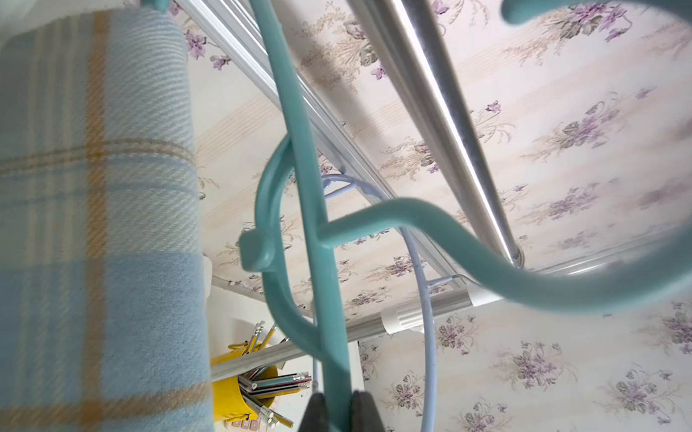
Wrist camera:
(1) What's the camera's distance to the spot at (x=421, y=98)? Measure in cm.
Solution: 12.9 cm
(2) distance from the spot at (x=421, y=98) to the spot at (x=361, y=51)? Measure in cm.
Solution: 26.5 cm
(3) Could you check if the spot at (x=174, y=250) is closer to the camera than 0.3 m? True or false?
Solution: true
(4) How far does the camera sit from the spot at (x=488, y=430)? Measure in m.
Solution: 0.925 m
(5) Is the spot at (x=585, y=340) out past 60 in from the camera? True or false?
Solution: false
